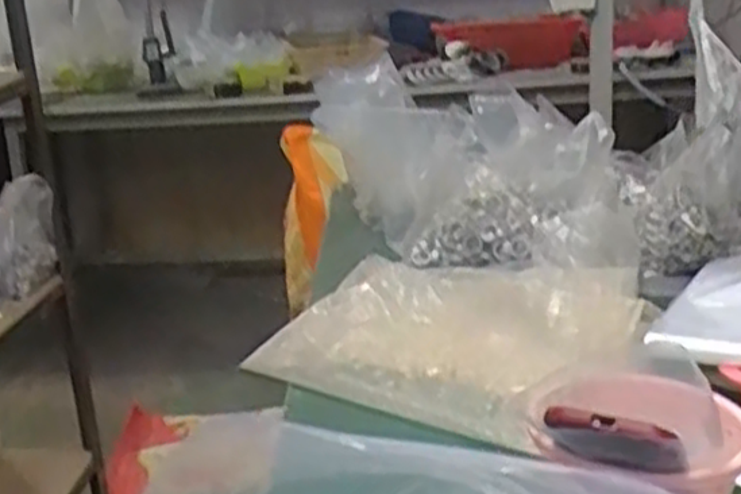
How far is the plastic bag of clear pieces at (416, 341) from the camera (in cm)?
92.3
